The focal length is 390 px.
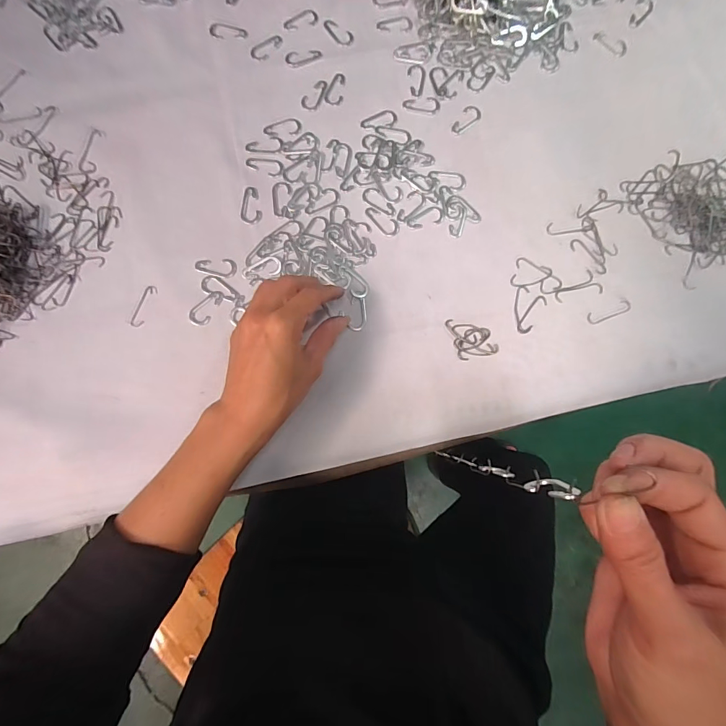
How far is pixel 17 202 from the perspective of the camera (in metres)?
0.357

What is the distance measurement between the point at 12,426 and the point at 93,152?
0.263m

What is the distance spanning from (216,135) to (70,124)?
0.455 ft

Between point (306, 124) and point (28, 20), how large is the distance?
299mm

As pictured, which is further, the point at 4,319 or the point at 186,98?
the point at 186,98

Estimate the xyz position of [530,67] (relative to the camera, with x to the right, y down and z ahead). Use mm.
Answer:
(172, -303, 401)

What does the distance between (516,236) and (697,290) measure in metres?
0.178

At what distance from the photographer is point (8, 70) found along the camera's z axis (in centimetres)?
38.3

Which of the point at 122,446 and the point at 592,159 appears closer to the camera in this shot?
the point at 122,446

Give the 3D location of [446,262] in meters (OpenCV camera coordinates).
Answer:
(0.079, -0.096, 0.371)

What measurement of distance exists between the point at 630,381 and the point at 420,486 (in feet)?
2.680

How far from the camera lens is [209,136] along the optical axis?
14.95 inches

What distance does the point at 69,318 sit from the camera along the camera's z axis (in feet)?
1.162

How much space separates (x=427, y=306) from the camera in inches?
14.23

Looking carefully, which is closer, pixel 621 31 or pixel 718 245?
pixel 718 245

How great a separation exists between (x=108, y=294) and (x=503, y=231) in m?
0.372

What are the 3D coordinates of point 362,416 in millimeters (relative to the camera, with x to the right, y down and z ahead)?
(0, 47, 340)

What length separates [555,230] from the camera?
375mm

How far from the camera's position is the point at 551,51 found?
0.403 m

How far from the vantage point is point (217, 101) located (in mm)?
386

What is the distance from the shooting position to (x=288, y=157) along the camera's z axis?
0.380m
